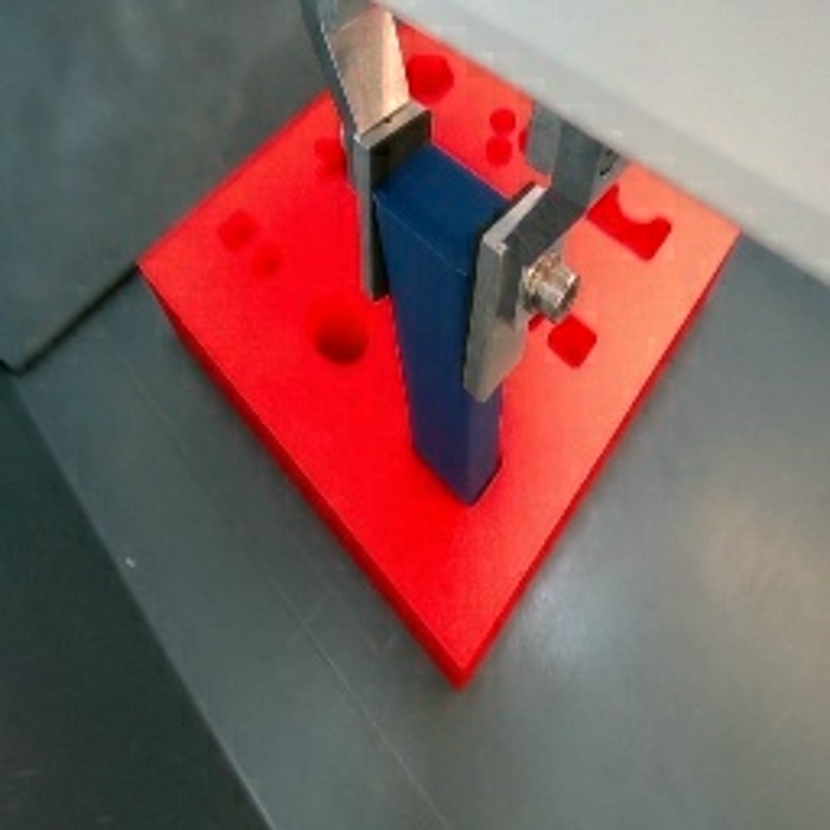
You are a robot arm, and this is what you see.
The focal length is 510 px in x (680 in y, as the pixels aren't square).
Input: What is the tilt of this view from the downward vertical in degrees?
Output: 30
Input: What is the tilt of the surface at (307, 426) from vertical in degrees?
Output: 89
